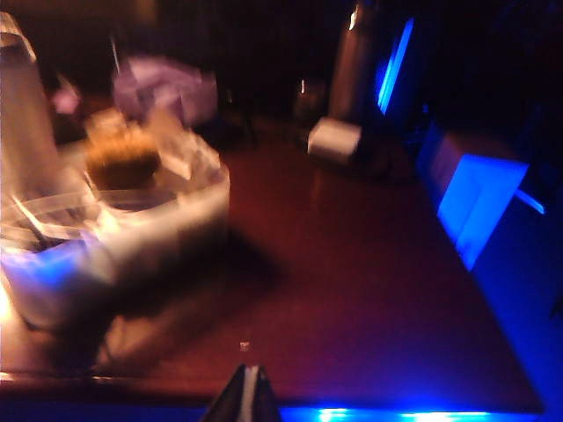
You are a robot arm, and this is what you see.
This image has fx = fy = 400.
If I'm looking through this camera, how far away is the kiwi at (124, 158)? A rough figure will do.
0.39 meters from the camera.
Estimate how far from the lens the box at (171, 221) is. A rough figure will do.
0.38 meters from the camera.
I need to know: is the spot at pixel (309, 129) nearer the camera than the spot at pixel (153, 351) is?
No
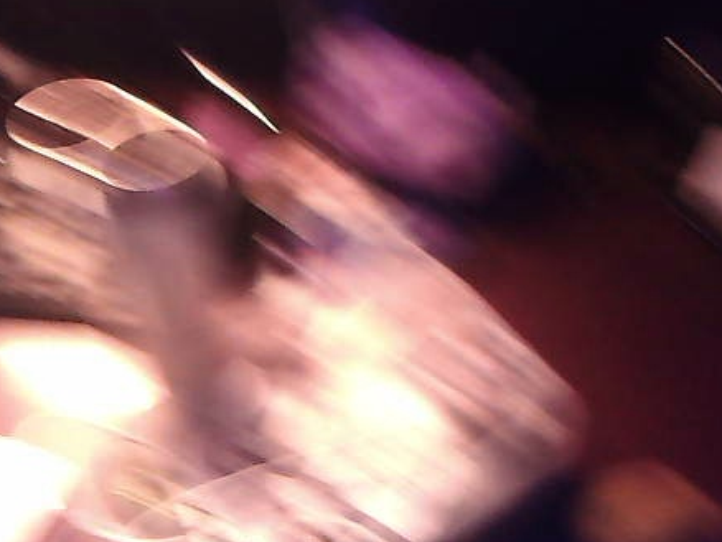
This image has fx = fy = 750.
If I'm looking through this camera, how far away is the pale translucent box at (370, 409)? A rough figure will do.
0.39 meters from the camera.
Estimate how far from the lens the spot at pixel (17, 37) is. A rough figure will do.
0.71 meters from the camera.
I need to know: is the spot at pixel (623, 154) nearer the camera than the spot at pixel (89, 18) is?
Yes
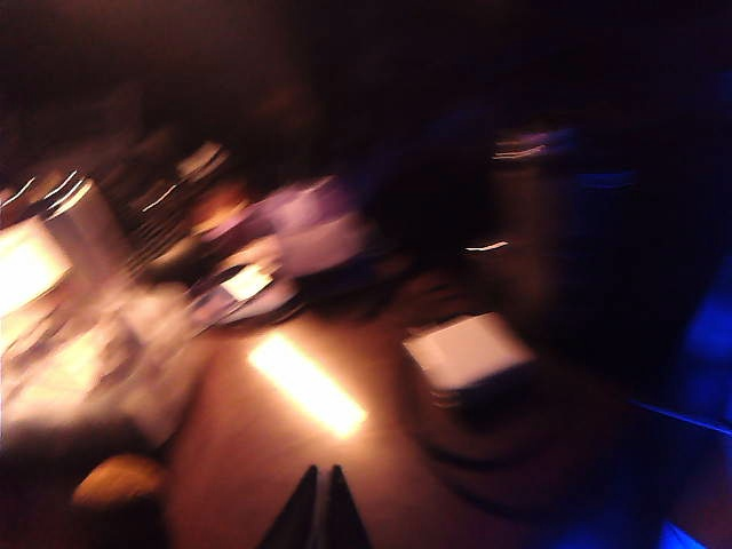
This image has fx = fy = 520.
If I'm looking through this camera, how far away is the spot at pixel (204, 323)? A rough figure will do.
0.64 meters from the camera.
Estimate how far from the lens the kiwi at (116, 482) is. A rough figure will do.
0.40 meters from the camera.
I need to know: is the spot at pixel (649, 440) nearer the camera than the spot at pixel (319, 53) is?
Yes
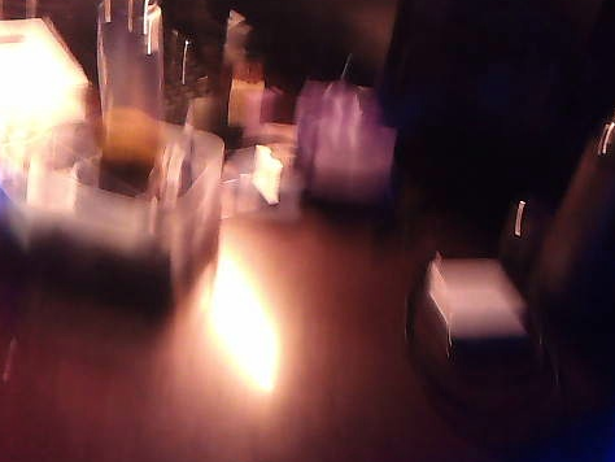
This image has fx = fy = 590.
If I'm looking through this camera, how far away is the box at (108, 217)? A rough figure will do.
0.55 meters from the camera.
Estimate how far from the lens the spot at pixel (221, 351) is. A rough figure will do.
0.53 meters from the camera.
I need to know: is the spot at pixel (546, 366) nearer the camera than the spot at pixel (238, 73) is?
Yes
